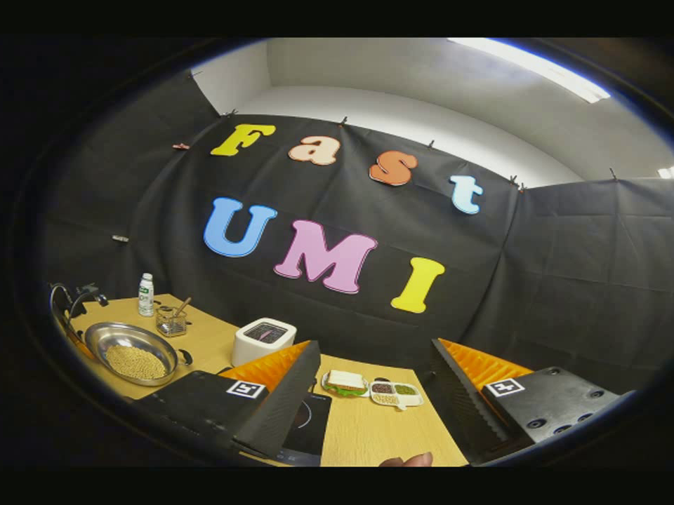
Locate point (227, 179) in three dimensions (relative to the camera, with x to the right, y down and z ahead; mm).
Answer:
(-581, -427, 897)

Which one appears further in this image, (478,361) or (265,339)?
(265,339)

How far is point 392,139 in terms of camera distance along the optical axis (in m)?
0.932

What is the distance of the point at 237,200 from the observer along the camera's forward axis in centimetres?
93.3

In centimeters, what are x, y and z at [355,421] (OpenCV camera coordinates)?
(1.7, 45.4, 34.0)

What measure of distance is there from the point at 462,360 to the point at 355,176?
0.948 metres

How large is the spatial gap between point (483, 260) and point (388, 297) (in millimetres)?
496

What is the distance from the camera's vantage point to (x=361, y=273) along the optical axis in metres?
0.860

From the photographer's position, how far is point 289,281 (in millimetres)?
882

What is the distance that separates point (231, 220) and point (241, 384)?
1.022m

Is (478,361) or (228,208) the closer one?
(478,361)

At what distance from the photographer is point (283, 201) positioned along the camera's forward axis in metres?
0.933

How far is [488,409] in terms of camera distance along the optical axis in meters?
0.041

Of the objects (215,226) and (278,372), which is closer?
(278,372)

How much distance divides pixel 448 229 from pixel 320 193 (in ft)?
1.966

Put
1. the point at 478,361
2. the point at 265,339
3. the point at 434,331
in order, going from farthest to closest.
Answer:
the point at 434,331
the point at 265,339
the point at 478,361

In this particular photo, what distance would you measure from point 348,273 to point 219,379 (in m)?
0.802

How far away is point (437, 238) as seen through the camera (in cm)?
85.0

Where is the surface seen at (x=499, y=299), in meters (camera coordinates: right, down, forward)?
(0.740, 0.234, 0.741)

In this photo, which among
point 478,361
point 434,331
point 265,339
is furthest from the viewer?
point 434,331

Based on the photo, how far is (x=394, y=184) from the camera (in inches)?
35.29

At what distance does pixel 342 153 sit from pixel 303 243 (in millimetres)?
537

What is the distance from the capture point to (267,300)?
0.886 meters
